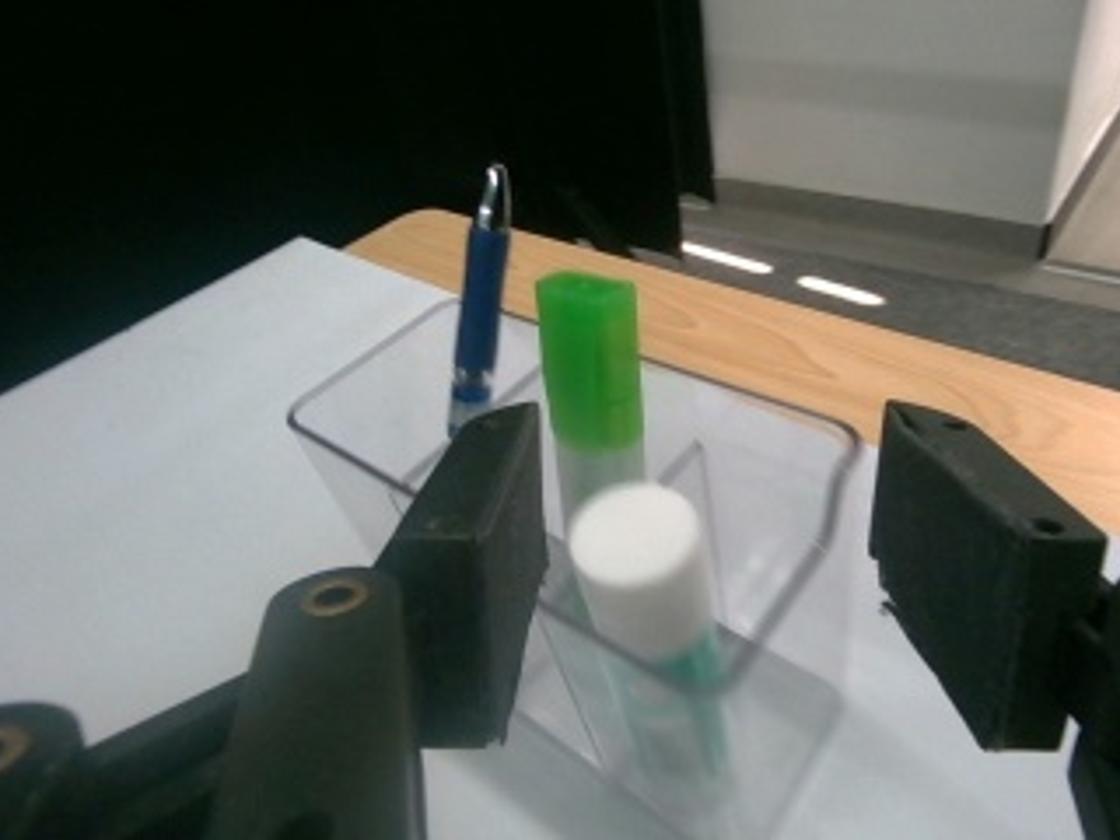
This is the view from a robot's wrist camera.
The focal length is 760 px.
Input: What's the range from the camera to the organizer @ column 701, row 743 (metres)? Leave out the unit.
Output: 0.142
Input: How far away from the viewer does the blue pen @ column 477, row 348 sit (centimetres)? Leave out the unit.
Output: 20.9
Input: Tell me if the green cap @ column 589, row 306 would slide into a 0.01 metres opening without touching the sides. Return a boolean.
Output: false
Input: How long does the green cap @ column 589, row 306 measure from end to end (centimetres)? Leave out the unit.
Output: 4.2
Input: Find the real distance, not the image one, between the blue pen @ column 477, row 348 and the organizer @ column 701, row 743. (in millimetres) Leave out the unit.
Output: 119
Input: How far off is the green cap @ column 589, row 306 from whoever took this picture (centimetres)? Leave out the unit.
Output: 17.2
